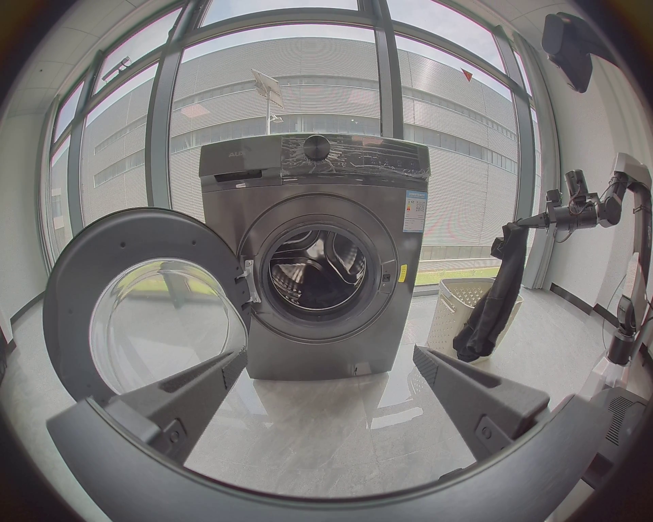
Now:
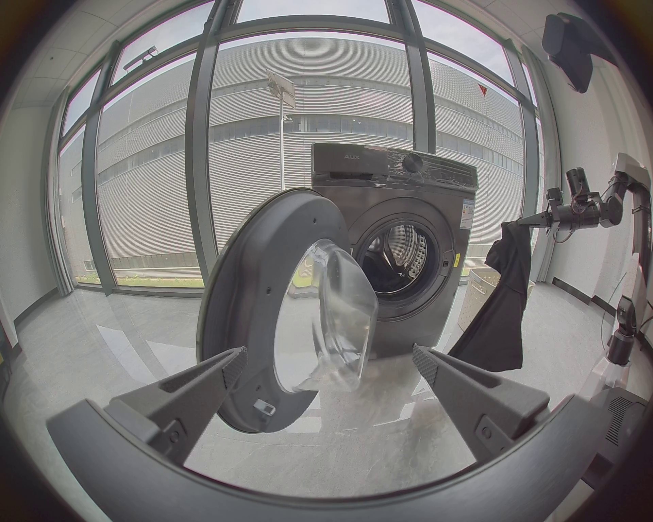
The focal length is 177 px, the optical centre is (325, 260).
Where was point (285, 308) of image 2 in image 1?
[96, 327]
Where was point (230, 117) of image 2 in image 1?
[188, 122]
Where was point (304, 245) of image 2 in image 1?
[110, 271]
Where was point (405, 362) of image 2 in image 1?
[347, 386]
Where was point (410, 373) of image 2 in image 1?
[350, 401]
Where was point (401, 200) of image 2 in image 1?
[305, 199]
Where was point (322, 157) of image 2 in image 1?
[207, 159]
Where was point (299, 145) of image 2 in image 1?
hidden
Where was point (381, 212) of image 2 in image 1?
[280, 215]
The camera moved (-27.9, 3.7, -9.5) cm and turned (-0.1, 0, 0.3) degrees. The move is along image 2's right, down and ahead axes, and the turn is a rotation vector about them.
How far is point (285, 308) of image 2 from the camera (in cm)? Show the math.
In image 1: (96, 327)
Lens distortion: too large to triangulate
Depth by eye ~ 21.7 cm
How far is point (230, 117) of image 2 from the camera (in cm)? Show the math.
In image 1: (188, 122)
Lens distortion: too large to triangulate
Depth by eye ~ 88.2 cm
